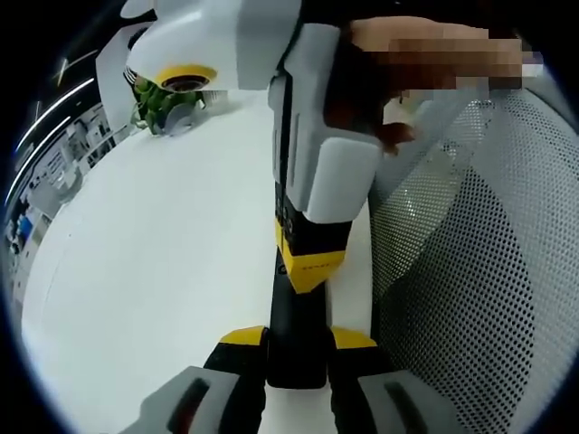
Looking at this photo, what's the depth of the slim black remote control at (295, 313)?
Around 0.122 meters.
Depth reading at point (389, 202)?
Around 0.198 meters.
Tell me the distance from the viewpoint to point (174, 174).
Around 0.267 meters.
Need the closer of point (367, 345) and point (246, 196) to the camera.
Point (367, 345).
What is the true 3D distance from the slim black remote control at (295, 313) to point (367, 345)?
Around 0.057 meters.
Guess how far point (295, 263) is from the lens.
Around 0.085 meters.
Please tell me the depth of point (195, 201) as seen from the camera.
Around 0.218 meters.
How far apart are point (254, 306) and point (389, 202) in real space, point to point?
Around 0.174 meters.
